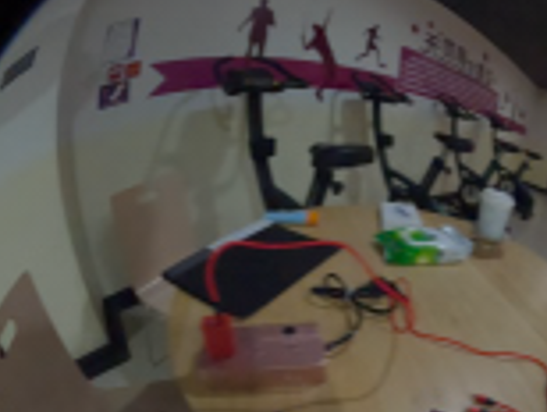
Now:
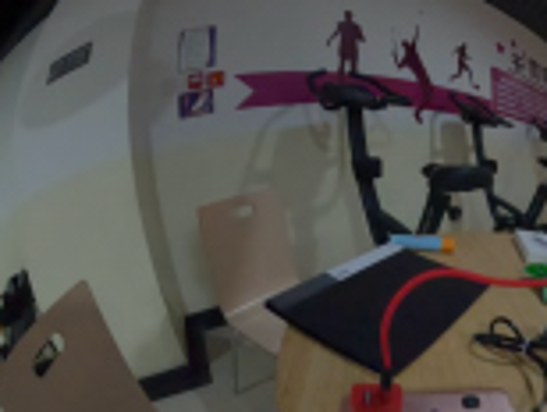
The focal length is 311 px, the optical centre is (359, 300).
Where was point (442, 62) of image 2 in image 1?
[350, 42]
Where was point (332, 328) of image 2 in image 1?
[207, 289]
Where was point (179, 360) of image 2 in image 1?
[103, 339]
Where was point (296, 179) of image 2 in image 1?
[199, 159]
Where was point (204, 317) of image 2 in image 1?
[119, 298]
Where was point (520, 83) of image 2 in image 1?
[432, 62]
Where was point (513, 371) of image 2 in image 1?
[338, 313]
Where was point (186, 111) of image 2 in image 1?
[104, 102]
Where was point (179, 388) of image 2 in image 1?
[103, 368]
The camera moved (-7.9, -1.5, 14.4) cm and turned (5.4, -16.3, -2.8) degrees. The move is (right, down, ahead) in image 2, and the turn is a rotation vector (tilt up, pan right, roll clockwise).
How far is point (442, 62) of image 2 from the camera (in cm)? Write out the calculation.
In image 1: (350, 42)
Lens distortion: too large to triangulate
Depth by eye ~ 180.5 cm
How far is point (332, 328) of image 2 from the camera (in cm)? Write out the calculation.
In image 1: (207, 289)
Lens distortion: too large to triangulate
Depth by eye ~ 40.9 cm
